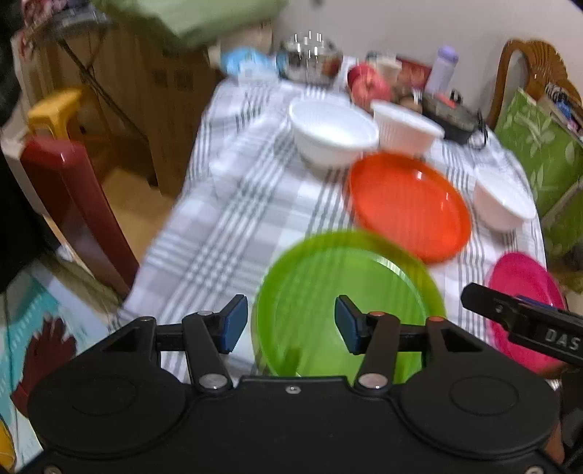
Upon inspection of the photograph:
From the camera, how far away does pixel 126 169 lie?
3.710ft

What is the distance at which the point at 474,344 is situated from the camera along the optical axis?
68 millimetres

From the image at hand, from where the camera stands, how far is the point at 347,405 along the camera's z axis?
0.052 m

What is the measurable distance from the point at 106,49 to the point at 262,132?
1.249 meters

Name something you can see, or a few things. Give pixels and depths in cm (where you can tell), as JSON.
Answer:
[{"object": "checked tablecloth", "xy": [226, 218], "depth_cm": 30.7}, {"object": "green plate", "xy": [340, 273], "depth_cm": 28.5}, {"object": "green bag", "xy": [539, 153]}, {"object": "pink plate", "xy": [522, 278], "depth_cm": 31.0}, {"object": "red chair", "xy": [76, 204], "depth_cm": 21.1}, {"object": "orange plate", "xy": [407, 204], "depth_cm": 35.9}]

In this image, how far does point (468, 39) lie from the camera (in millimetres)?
593

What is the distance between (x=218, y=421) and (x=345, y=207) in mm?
313

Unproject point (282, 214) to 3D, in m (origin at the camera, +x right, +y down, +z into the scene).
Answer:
(-0.015, -0.028, 0.321)

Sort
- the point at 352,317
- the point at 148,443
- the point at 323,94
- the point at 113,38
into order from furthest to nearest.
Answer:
the point at 113,38, the point at 323,94, the point at 352,317, the point at 148,443

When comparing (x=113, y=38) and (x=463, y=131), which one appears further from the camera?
(x=113, y=38)

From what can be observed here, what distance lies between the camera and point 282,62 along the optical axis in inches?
20.18

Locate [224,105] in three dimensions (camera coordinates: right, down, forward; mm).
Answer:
(-136, -258, 472)

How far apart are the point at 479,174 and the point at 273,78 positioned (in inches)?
17.89

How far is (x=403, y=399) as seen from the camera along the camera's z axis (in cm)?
5.1

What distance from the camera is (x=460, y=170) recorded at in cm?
43.0

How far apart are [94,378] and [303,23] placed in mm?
1038

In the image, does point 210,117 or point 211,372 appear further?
point 210,117

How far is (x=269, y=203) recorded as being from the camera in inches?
12.92
